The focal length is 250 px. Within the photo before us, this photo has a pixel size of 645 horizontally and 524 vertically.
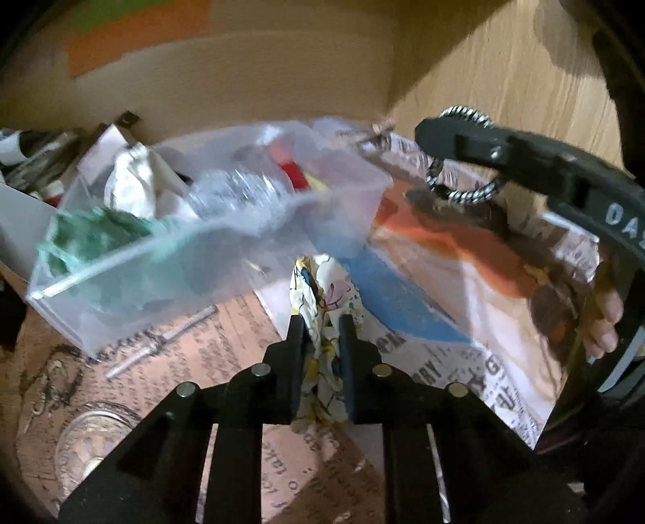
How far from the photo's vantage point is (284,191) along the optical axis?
0.165m

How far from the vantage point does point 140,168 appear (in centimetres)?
13.2

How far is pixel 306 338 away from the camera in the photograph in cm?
11.2

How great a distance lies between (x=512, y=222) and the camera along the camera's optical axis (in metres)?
0.255

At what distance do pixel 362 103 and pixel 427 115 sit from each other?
0.120 meters

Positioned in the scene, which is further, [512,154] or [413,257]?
[413,257]

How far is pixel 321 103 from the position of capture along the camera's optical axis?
34.8 cm

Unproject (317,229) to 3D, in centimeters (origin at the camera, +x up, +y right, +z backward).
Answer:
(2.2, -0.4, -16.6)

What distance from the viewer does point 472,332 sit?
0.153 meters

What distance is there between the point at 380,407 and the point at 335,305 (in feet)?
0.229

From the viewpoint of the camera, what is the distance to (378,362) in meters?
0.084

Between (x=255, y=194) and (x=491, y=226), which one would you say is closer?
(x=255, y=194)

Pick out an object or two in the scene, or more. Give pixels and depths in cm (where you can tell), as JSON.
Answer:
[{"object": "floral scrunchie", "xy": [325, 298], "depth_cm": 13.1}, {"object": "clear bin", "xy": [210, 242]}]

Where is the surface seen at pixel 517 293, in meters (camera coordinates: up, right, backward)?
(-0.031, 0.189, -0.186)

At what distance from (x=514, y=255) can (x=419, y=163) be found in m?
0.232

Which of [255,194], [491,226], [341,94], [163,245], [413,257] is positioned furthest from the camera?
[341,94]

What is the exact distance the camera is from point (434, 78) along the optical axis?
279mm

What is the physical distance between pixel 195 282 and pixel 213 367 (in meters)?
0.054
